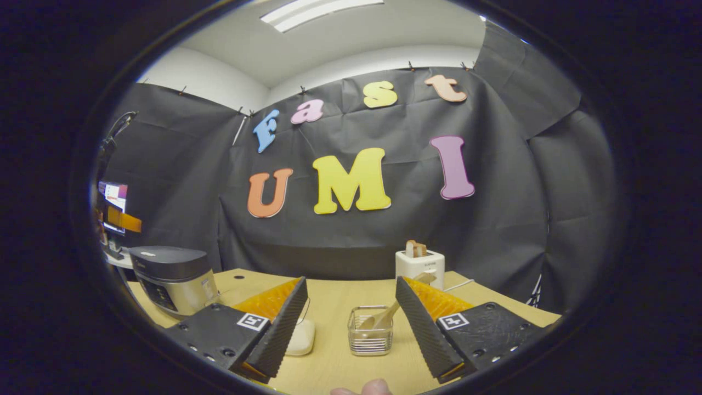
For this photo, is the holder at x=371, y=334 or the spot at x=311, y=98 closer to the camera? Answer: holder at x=371, y=334
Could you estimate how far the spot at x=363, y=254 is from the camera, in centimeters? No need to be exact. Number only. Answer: 75
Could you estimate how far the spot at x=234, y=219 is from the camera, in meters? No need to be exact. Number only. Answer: 0.99
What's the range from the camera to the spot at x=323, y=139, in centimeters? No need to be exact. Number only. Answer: 89
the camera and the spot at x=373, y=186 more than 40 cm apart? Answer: Yes
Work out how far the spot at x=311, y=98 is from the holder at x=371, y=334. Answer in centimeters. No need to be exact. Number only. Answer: 140
